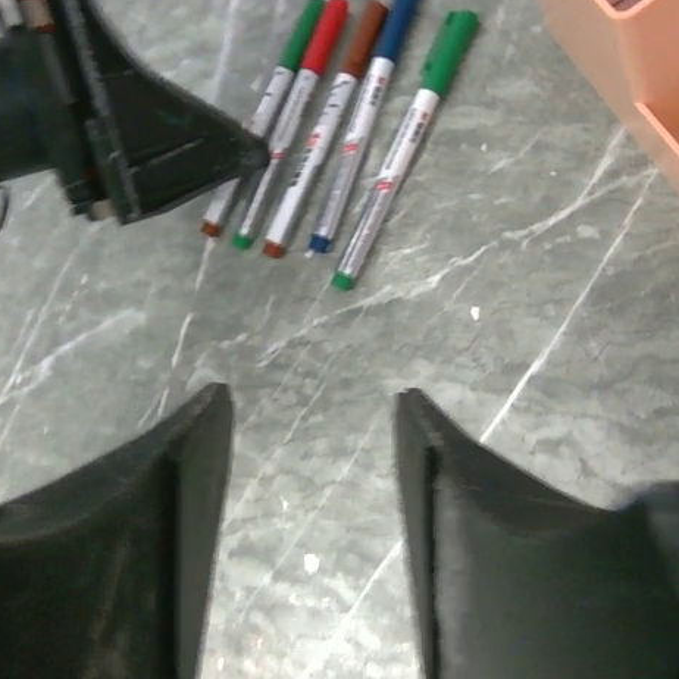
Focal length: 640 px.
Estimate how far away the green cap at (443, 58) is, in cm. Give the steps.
Real span ≈ 3.9 cm
Edges: (429, 88), (467, 12)
Apparent span = √((467 − 429)² + (88 − 12)²) = 85 px
Depth = focal length × real span ÷ apparent span = 640 × 3.9 ÷ 85 = 29.4 cm
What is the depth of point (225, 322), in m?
0.339
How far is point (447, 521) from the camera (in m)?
0.083
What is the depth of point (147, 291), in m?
0.376
